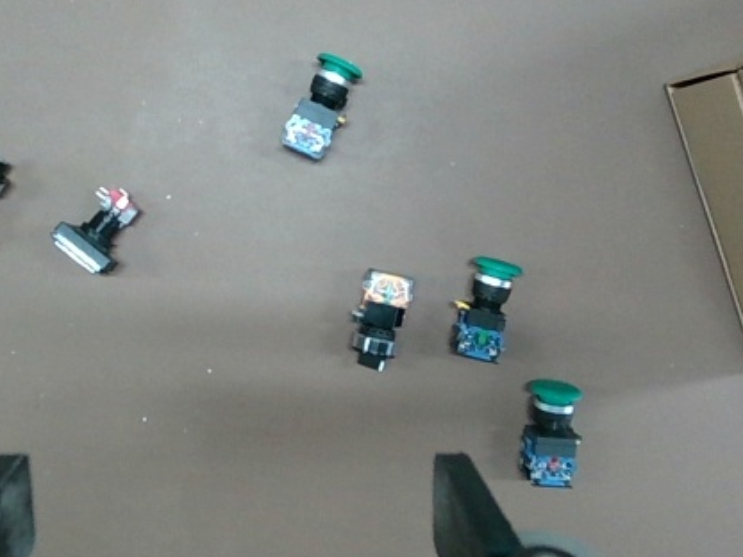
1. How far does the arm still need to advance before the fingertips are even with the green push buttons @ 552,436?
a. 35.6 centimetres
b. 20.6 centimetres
a
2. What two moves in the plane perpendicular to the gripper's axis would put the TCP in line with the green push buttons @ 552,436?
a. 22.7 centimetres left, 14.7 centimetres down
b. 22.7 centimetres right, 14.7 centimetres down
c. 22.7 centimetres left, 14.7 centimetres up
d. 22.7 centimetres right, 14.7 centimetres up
b
